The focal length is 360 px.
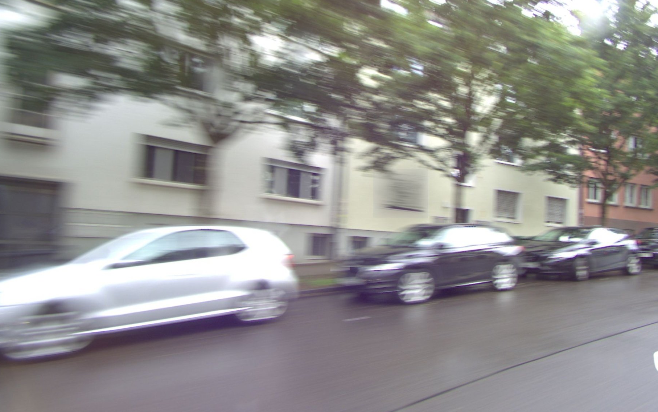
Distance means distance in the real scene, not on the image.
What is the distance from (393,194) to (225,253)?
15.2 meters

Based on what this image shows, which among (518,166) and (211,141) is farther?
(518,166)

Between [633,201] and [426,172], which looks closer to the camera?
[426,172]

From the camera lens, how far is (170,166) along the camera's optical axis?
35.7 feet

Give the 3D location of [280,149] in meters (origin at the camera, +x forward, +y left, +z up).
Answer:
(13.00, 1.76, 1.99)

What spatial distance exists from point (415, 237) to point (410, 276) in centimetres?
230

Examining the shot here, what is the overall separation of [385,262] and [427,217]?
32.9 ft

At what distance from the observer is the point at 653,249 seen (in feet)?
39.8

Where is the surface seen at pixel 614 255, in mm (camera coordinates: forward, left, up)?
(10296, -8167, -1360)

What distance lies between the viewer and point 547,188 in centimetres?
1951

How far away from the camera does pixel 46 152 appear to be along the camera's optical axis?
903 cm

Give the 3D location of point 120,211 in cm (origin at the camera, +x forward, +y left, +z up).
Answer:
(995, 585, -16)

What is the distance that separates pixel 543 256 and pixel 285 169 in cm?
878

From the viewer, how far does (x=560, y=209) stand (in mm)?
20190

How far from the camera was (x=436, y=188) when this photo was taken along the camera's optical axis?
53.6ft

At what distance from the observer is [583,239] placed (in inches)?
388

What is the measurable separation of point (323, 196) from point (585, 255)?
856 cm

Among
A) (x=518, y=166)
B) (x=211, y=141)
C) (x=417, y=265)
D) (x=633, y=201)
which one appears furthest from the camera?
(x=633, y=201)

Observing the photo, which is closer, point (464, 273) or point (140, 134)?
point (464, 273)

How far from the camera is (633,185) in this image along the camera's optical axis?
22.3 m

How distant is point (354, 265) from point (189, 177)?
689cm

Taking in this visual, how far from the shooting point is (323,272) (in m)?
10.3

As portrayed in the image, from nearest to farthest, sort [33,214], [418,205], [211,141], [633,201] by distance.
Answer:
[211,141] → [33,214] → [418,205] → [633,201]
